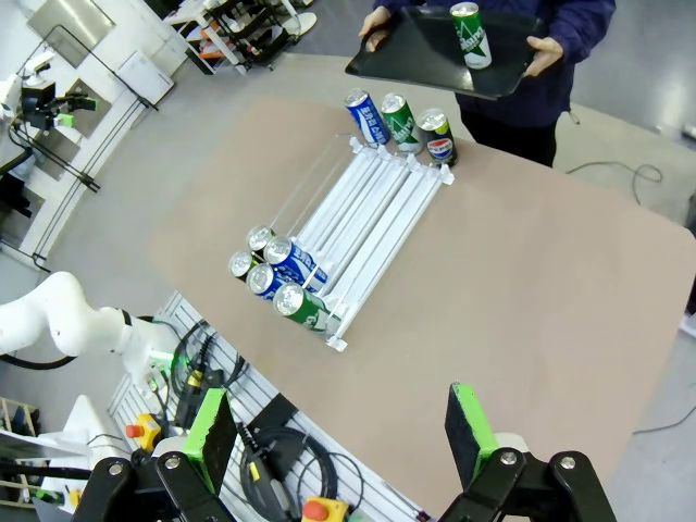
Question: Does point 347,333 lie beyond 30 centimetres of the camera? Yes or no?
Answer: Yes.

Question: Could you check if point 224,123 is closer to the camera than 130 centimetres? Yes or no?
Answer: No.

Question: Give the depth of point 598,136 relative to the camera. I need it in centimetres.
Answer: The depth is 152.5 centimetres.

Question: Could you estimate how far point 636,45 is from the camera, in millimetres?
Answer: The camera is 1607 millimetres from point 636,45.

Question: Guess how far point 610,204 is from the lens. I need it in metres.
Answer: Approximately 0.559 metres.

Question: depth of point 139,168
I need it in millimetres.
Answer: That's 3192 millimetres.

